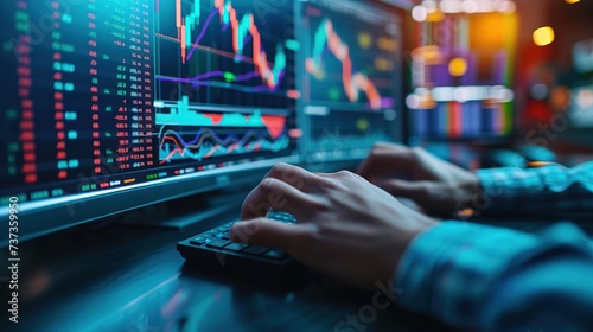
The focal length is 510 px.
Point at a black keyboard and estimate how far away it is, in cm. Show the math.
Position in the image: (234, 250)
Opposite edges: (177, 249), (285, 251)
Apparent size = √((285 − 177)² + (251 − 249)²) = 108 px
Actual size ≈ 9.2 cm
Depth = focal length × actual size ÷ apparent size = 510 × 9.2 ÷ 108 = 43.4 cm
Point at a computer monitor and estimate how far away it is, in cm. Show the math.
Position in the image: (463, 72)
Opposite edges: (454, 139), (472, 8)
Apparent size = √((472 − 454)² + (139 − 8)²) = 132 px
Actual size ≈ 28.0 cm
Depth = focal length × actual size ÷ apparent size = 510 × 28.0 ÷ 132 = 108.2 cm
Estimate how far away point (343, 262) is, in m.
0.38
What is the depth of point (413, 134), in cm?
106.5
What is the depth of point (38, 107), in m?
0.39
